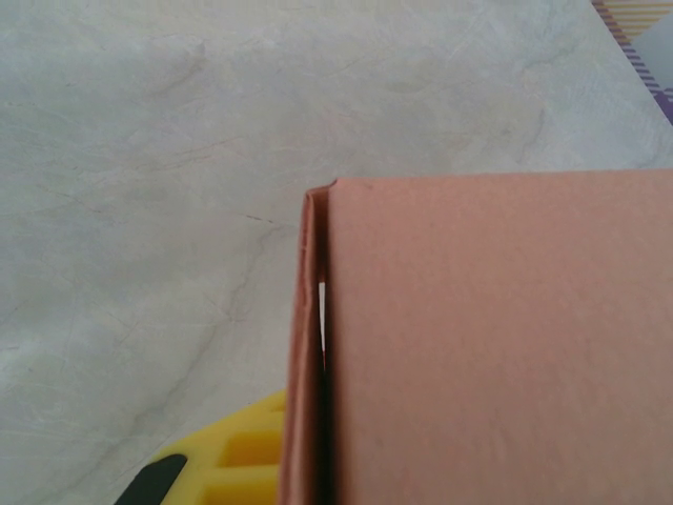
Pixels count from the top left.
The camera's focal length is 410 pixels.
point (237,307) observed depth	24.9 cm
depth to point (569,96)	47.2 cm
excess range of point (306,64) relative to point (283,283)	6.8 cm
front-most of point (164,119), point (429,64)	Point (164,119)
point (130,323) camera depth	22.4 cm
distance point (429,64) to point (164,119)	25.5 cm
